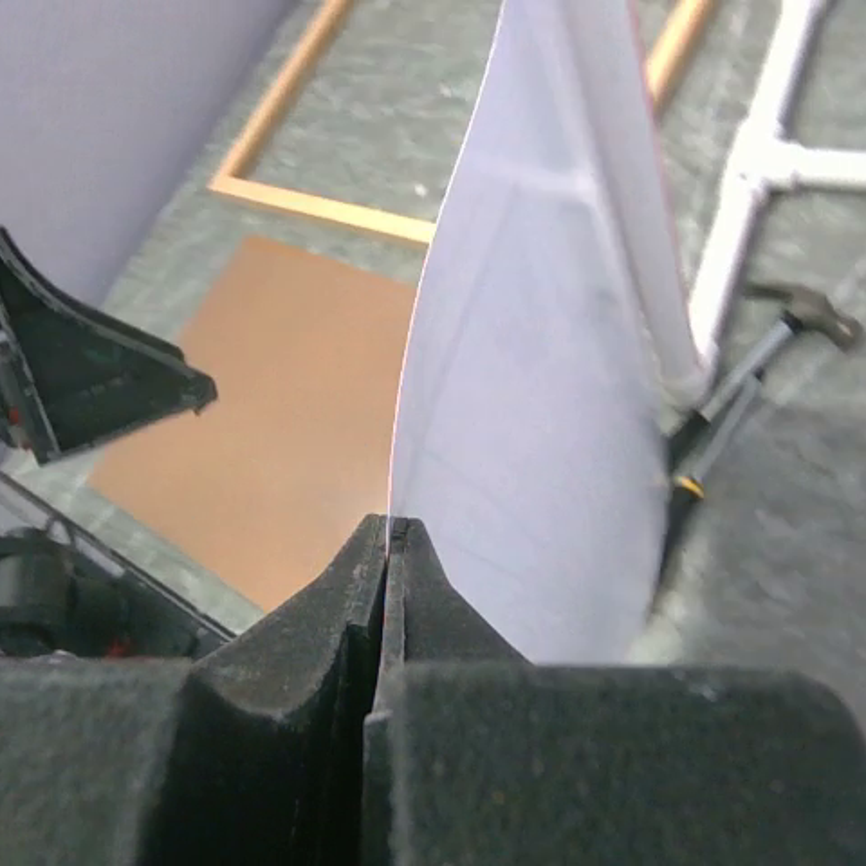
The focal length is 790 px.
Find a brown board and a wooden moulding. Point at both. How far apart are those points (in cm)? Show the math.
Brown board: at (251, 479), depth ≈ 69.0 cm
Wooden moulding: at (670, 53), depth ≈ 66.0 cm
Offset across the image ≈ 51.2 cm
Depth offset = 69.0 - 66.0 = 3.0 cm
Straight-line distance = √(offset across the image² + depth offset²) = √(51.2² + 3.0²) = 51.3 cm
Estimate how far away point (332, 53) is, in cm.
86.7
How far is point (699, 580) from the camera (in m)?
0.513
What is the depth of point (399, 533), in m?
0.127
